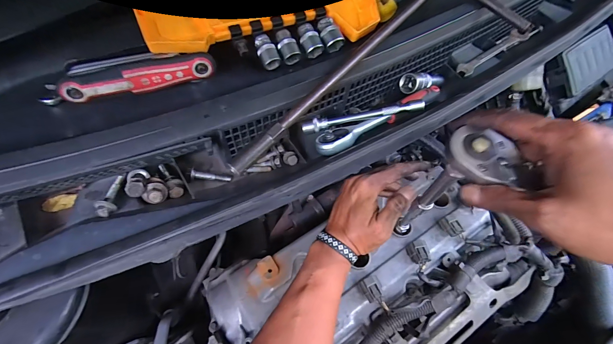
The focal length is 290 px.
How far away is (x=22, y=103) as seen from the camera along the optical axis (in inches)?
9.61

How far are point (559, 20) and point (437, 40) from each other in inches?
9.75

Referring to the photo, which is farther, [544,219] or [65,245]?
[65,245]

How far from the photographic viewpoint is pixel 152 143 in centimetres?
22.2

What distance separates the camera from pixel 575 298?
20.99 inches

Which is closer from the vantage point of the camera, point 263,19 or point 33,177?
point 33,177

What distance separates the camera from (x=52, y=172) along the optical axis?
0.672 ft

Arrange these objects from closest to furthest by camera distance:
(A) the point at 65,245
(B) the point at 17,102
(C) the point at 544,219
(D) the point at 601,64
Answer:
(C) the point at 544,219, (A) the point at 65,245, (B) the point at 17,102, (D) the point at 601,64

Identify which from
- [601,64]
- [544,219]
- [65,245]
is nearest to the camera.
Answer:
[544,219]

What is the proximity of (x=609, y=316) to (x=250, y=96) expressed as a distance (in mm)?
572

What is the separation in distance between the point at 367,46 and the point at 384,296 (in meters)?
0.32

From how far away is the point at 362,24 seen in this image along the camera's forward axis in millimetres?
283

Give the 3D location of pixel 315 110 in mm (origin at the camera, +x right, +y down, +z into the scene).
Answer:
(9, -58, 276)

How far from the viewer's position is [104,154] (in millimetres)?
211

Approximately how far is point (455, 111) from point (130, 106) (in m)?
0.30

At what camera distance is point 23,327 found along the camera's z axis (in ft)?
0.93

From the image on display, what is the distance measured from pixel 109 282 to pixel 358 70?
1.255ft

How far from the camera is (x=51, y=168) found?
202 mm

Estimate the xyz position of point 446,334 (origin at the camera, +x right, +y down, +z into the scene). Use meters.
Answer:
(0.188, 0.218, 0.392)

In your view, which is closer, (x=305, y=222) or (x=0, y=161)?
(x=0, y=161)

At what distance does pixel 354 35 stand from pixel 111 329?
1.438ft

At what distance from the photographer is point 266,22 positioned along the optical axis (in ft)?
0.83

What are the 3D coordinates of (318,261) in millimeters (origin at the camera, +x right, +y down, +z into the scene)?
(13, 101, 329)
